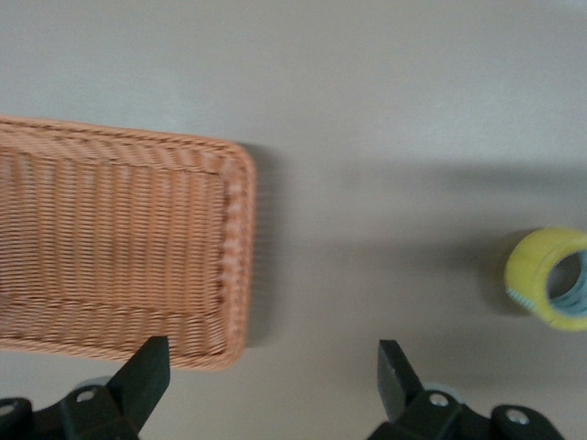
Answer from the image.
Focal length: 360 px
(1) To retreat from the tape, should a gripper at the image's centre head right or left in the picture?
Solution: left
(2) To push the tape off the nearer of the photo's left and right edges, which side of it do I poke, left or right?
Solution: left
